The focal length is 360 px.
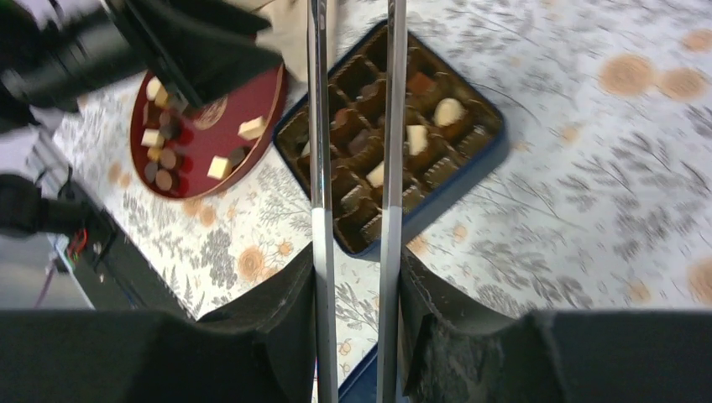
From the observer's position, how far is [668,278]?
0.894 ft

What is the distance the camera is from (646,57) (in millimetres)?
308

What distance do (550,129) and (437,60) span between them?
0.12m

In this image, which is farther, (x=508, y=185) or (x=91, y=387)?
(x=508, y=185)

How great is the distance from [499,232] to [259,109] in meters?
0.34

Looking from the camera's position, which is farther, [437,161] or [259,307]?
[437,161]

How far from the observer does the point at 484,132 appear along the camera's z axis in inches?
13.60

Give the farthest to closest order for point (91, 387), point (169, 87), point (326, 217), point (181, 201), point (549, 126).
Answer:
1. point (181, 201)
2. point (549, 126)
3. point (169, 87)
4. point (326, 217)
5. point (91, 387)

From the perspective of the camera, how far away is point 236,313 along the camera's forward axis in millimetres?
75

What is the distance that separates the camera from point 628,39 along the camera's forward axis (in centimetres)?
31.7

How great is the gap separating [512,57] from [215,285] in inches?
17.12

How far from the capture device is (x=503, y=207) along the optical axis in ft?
1.10

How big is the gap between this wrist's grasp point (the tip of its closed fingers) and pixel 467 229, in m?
0.22

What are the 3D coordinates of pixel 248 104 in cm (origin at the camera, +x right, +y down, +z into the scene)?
(-15.5, -14.1, 50.4)

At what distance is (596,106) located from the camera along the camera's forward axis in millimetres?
318

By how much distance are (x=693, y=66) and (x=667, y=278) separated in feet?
0.57

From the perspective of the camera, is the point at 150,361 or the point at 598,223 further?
the point at 598,223

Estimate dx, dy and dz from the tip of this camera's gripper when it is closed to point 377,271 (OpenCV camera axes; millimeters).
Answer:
(19, 50, 227)

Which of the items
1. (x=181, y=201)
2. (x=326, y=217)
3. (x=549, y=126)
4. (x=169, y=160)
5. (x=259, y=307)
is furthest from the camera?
(x=169, y=160)

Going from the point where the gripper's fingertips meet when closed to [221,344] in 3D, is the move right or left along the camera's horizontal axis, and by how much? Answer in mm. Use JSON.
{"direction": "left", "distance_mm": 16}

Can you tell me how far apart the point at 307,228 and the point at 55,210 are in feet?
1.46

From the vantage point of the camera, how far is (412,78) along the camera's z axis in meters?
0.37

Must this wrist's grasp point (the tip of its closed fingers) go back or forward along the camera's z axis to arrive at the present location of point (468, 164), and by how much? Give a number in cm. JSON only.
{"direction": "forward", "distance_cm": 15.3}

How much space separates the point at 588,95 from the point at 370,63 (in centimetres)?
20.8

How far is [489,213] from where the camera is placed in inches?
13.35

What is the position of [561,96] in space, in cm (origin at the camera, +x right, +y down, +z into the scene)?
(18.6, -10.0, 33.2)

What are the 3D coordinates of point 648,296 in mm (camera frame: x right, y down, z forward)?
(222, 70, 275)
